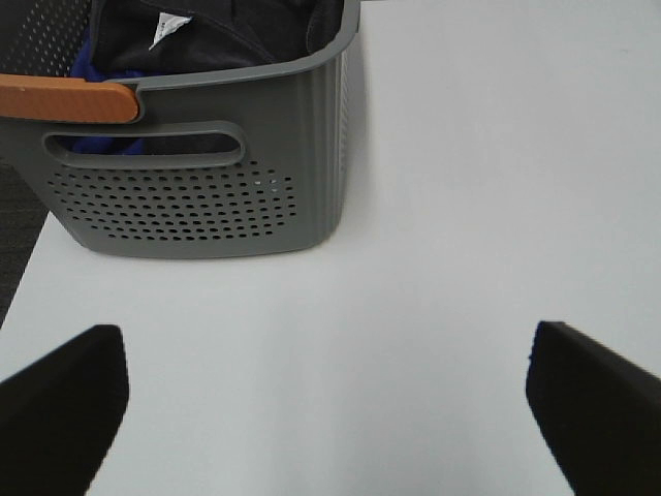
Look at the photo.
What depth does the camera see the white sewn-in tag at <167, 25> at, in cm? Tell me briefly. The distance between the lens and the white sewn-in tag at <167, 25> is 40.7 cm.
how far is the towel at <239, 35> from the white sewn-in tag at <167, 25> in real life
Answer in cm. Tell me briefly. Going straight from the white sewn-in tag at <167, 25> to the towel at <239, 35> covers 5.8 cm.
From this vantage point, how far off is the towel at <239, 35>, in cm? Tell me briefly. From the viewpoint of this photo, the towel at <239, 35> is 43.3 cm away.
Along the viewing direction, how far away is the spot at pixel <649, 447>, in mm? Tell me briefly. Seen from the camera, the spot at pixel <649, 447> lies at a depth of 82 mm.
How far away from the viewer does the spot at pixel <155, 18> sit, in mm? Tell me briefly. In camera coordinates, the spot at pixel <155, 18> has a depth of 414 mm.
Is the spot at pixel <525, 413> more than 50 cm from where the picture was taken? No.
